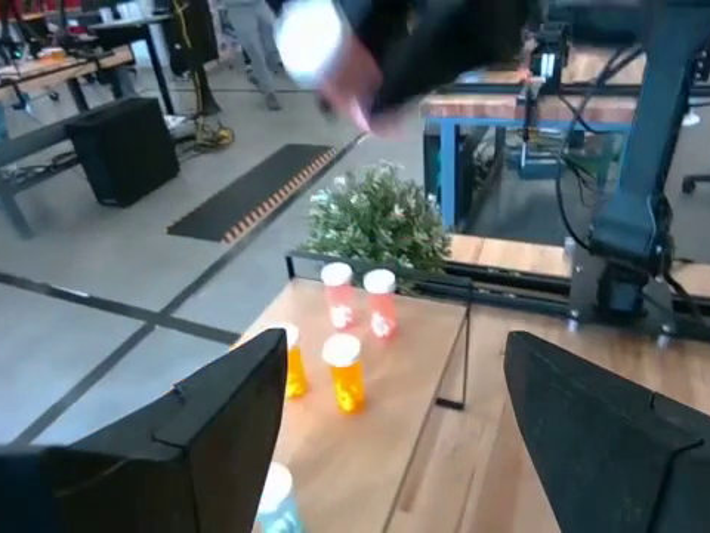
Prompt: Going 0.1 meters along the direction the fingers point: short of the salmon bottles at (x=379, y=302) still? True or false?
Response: True

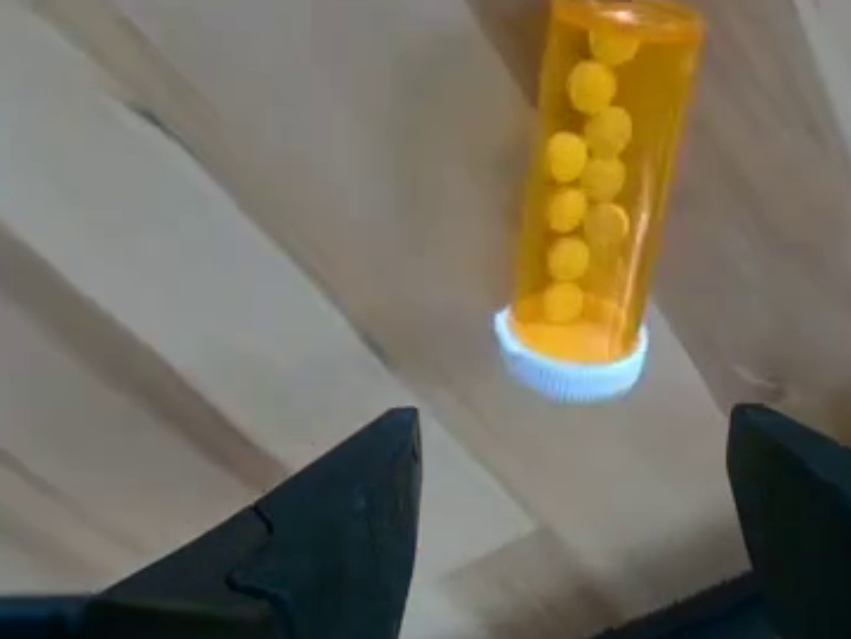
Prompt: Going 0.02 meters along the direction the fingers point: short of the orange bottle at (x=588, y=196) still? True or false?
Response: True

